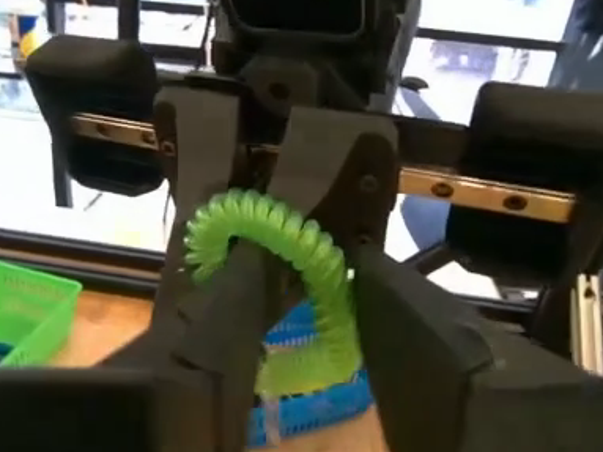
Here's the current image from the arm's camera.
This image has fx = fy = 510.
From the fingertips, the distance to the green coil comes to 1.8 cm.
